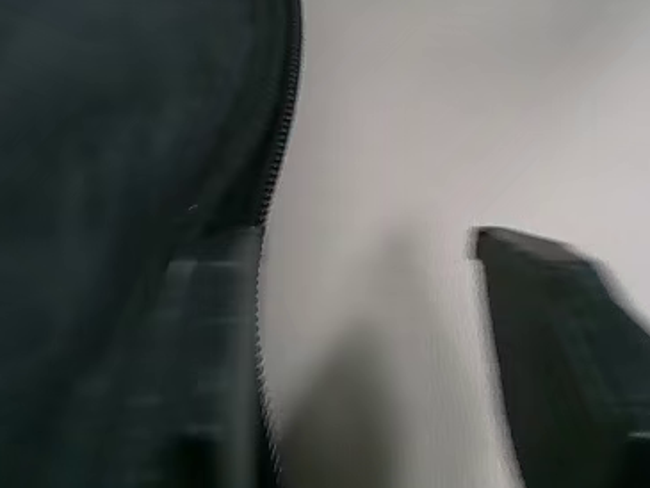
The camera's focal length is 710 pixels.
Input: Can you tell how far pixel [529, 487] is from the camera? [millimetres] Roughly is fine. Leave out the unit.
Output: 76
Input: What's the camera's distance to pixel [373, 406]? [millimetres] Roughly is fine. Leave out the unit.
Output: 120
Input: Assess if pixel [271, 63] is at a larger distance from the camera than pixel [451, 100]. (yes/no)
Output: No.
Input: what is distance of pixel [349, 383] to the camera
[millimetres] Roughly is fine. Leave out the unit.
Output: 122
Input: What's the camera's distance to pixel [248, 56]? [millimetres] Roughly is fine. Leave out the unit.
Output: 115
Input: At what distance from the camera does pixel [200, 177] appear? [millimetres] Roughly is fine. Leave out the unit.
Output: 103
